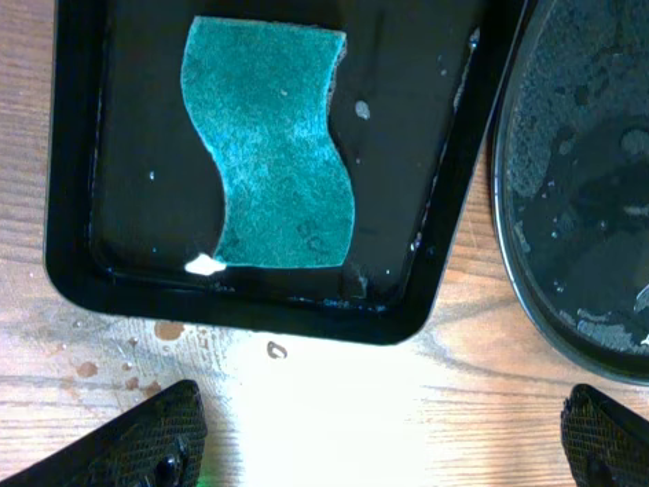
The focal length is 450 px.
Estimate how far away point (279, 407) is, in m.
0.293
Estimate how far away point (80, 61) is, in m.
0.194
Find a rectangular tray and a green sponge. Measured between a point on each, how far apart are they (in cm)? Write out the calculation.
Rectangular tray: pixel (135, 185), depth: about 22.5 cm
Green sponge: pixel (257, 63), depth: about 22.0 cm
Difference in the image plane: about 8.7 cm
Depth difference = 22.5 - 22.0 = 0.5 cm
Straight-line distance = sqrt(difference in the image plane^2 + depth difference^2) = sqrt(8.7^2 + 0.5^2) = 8.7 cm
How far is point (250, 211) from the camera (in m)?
0.243
